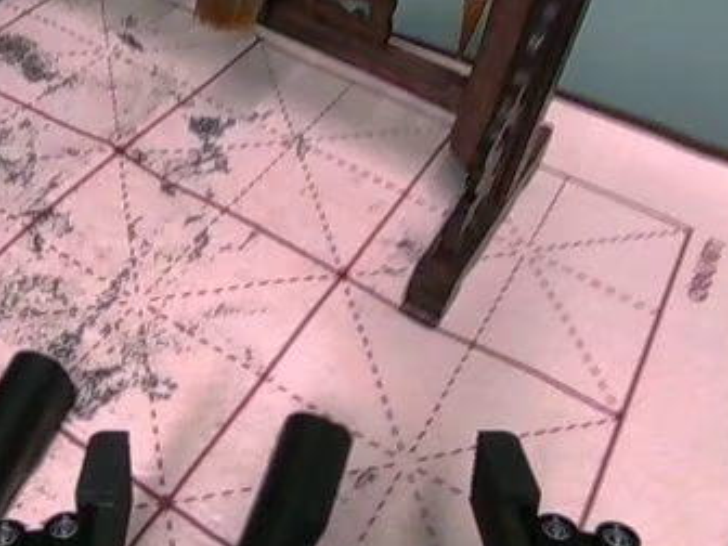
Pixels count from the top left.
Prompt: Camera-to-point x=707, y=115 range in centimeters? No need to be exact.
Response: 38 centimeters

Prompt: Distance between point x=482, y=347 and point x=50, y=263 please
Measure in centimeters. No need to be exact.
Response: 15 centimeters

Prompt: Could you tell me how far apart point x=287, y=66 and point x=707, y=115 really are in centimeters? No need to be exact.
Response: 18 centimeters

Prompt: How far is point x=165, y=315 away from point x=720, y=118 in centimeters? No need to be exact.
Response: 25 centimeters

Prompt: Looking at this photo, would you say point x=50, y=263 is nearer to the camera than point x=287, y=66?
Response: yes

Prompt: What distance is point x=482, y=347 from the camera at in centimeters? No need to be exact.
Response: 29 centimeters

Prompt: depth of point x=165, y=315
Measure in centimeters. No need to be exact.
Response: 28 centimeters

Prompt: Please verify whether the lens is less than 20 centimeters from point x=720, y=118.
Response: no

